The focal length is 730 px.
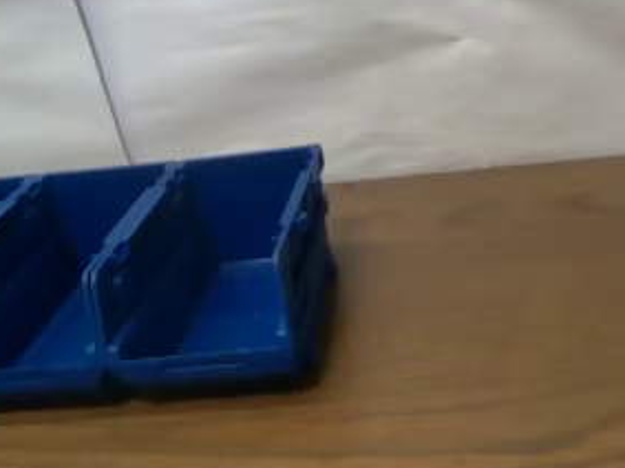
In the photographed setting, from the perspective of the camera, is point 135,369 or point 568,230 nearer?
point 135,369

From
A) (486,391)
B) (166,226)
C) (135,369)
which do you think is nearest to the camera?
(486,391)

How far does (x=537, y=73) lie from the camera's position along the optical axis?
559 mm

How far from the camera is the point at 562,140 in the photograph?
0.581 meters

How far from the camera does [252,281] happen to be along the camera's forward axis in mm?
503

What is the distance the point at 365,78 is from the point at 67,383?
1.064ft

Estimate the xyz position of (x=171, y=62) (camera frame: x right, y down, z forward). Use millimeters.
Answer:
(-108, -136, 607)

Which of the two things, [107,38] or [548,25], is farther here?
[107,38]

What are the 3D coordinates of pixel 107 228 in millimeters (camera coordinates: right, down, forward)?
(-139, -3, 532)

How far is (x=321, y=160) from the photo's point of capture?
0.467 meters

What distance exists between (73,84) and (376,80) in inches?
9.71

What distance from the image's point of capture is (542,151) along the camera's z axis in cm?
58.8

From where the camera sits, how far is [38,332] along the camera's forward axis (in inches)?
19.36

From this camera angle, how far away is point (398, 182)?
0.614 m

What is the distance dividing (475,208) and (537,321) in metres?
0.156

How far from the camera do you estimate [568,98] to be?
56.3cm

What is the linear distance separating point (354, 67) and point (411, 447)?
339 mm

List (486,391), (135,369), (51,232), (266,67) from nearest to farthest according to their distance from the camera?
(486,391), (135,369), (51,232), (266,67)

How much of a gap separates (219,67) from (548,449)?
40.9 cm

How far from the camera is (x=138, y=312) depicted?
41.2 centimetres

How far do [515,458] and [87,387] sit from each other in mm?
223

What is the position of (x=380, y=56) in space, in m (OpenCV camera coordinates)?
(0.056, -0.140, 0.575)

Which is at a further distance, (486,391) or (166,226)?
(166,226)
